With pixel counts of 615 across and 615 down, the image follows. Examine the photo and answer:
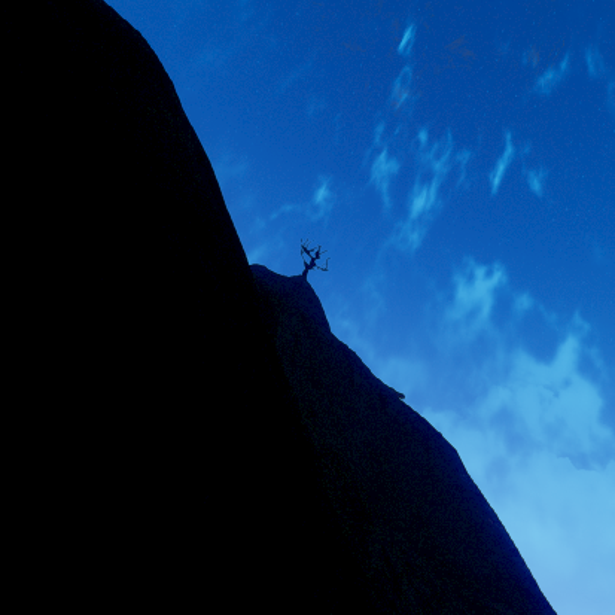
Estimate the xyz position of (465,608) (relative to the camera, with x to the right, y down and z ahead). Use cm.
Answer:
(415, 782, 1306)

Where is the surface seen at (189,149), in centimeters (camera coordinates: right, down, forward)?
(-79, -106, 314)

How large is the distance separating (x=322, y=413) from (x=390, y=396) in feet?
24.1

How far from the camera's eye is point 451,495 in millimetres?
18863

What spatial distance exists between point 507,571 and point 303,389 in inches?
416

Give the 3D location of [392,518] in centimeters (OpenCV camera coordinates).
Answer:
(287, 705, 1658)

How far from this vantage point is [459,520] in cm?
1810

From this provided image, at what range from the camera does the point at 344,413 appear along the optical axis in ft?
54.6

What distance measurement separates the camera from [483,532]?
1860 cm

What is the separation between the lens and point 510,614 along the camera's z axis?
1448 cm

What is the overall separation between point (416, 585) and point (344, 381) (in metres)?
7.55

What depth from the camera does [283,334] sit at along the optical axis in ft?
41.9

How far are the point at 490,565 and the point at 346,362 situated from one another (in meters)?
8.59

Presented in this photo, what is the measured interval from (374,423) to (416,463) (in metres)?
2.26

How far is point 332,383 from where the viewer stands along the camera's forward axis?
16.6 metres

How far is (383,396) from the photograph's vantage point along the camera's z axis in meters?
20.9

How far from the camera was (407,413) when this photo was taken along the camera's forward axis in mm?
21331
